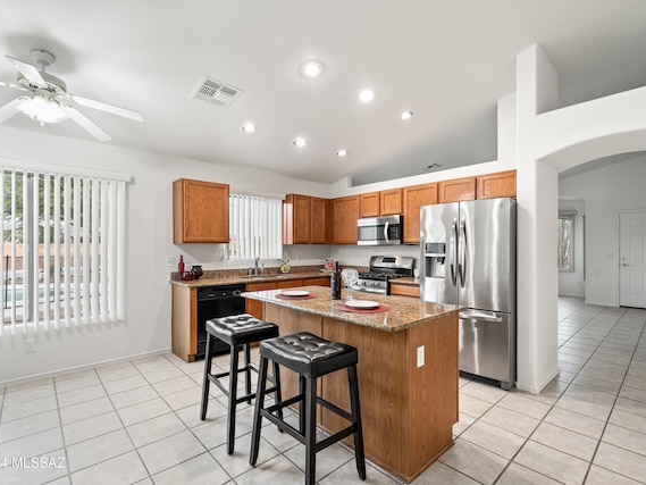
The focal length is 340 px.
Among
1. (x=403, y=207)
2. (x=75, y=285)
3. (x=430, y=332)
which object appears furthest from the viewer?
(x=403, y=207)

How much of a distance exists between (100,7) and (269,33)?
109cm

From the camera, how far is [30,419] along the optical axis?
2679 millimetres

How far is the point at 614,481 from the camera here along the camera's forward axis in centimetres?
189

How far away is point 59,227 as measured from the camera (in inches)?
141

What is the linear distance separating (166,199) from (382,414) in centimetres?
364

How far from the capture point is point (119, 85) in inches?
115

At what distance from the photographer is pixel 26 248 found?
11.2ft

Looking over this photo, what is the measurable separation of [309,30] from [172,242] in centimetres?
304

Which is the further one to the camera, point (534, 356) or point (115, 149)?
point (115, 149)

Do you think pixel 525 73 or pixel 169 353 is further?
pixel 169 353

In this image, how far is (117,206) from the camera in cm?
395

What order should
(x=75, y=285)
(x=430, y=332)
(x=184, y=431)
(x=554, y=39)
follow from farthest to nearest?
(x=75, y=285) → (x=554, y=39) → (x=184, y=431) → (x=430, y=332)

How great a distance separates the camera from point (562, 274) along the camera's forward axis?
8678mm

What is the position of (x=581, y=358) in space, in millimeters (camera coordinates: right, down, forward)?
(3075, 1376, 3936)

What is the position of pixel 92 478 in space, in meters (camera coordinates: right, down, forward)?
(-1.34, 1.38, 1.99)

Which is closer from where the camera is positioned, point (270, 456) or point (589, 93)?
point (270, 456)

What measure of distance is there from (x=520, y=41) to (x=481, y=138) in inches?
70.1

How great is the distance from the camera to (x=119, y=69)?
2.72m

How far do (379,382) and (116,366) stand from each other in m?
3.28

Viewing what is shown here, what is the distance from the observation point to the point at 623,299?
6950 millimetres

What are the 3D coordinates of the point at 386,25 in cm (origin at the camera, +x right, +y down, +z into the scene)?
(50, -169, 261)

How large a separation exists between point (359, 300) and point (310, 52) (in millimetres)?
2083
